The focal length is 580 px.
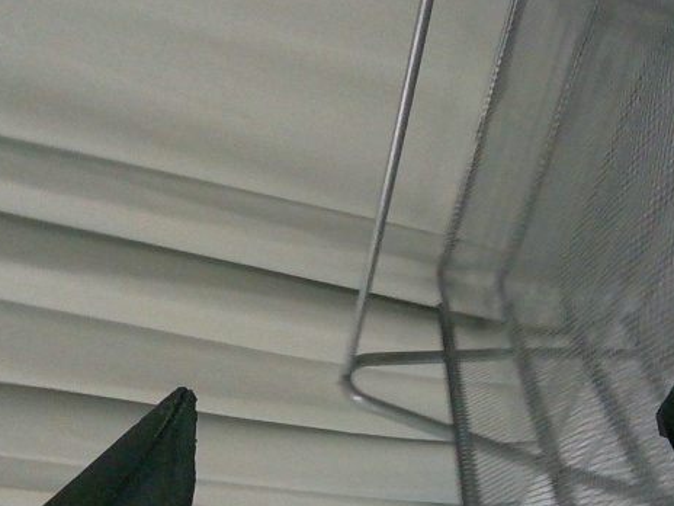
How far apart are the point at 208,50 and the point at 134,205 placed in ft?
0.44

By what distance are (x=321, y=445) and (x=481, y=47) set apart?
42.9 centimetres

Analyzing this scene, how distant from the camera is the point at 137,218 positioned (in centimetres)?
46.4

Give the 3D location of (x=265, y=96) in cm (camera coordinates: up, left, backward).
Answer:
(11.7, 5.4, -43.9)

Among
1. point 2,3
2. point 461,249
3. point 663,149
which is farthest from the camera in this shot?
point 461,249

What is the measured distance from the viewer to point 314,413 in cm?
59.6

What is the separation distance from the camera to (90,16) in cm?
41.1

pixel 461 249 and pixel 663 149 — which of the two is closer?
pixel 663 149

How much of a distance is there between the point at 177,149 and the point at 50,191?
102 mm

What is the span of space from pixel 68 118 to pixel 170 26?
10.9 centimetres

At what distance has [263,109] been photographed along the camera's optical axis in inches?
17.46

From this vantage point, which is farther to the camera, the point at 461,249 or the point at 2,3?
the point at 461,249

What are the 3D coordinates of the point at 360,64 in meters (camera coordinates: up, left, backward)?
(0.139, -0.018, -0.427)

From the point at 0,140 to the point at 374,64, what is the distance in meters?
0.29

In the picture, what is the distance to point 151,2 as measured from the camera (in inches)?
15.99

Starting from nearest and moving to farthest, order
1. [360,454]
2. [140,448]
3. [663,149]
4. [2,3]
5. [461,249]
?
[140,448] < [663,149] < [2,3] < [461,249] < [360,454]

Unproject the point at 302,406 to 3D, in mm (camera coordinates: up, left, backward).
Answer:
(-157, 35, -591)

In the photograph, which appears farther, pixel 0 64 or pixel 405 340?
pixel 405 340

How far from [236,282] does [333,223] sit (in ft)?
0.33

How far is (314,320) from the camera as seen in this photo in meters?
0.51

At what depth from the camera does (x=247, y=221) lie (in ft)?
1.56

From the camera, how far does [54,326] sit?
1.714 feet

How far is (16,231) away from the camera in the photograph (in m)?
0.48
